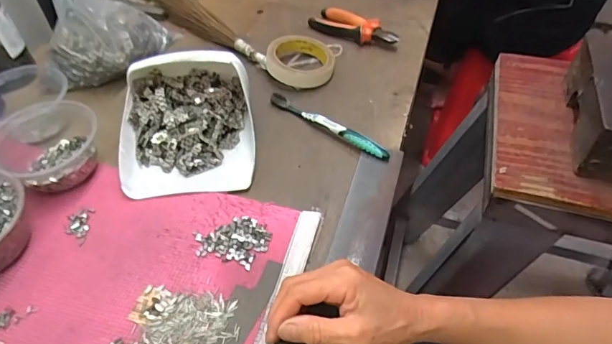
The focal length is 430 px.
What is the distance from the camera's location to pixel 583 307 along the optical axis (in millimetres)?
369

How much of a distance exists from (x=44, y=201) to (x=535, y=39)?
43.73 inches

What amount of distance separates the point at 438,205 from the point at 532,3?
523mm

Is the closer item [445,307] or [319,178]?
[445,307]

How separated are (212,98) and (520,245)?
17.80 inches

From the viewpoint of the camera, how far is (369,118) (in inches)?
22.49

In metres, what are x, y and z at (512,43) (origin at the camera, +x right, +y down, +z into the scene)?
(0.534, -0.332, 1.120)

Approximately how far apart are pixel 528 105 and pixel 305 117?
32.8cm

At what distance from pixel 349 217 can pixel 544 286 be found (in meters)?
0.920

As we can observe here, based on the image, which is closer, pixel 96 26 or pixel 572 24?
pixel 96 26

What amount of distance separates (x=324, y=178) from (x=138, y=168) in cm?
21.7

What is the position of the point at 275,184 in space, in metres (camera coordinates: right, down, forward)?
(-0.035, 0.015, 0.494)

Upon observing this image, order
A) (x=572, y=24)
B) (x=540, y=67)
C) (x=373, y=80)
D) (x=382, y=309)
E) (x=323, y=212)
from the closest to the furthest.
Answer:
(x=382, y=309) < (x=323, y=212) < (x=373, y=80) < (x=540, y=67) < (x=572, y=24)

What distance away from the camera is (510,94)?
64.4 centimetres

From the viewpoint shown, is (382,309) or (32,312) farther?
(32,312)

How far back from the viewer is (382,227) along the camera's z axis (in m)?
0.448

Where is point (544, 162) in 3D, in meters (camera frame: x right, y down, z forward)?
(0.305, -0.012, 0.554)

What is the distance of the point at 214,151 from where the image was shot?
51.4cm

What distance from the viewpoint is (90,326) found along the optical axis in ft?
1.261

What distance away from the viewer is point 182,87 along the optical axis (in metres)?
0.534

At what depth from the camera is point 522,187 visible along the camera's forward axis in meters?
0.529

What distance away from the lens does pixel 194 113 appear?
0.513 m

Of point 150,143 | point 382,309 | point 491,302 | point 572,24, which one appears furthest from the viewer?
point 572,24
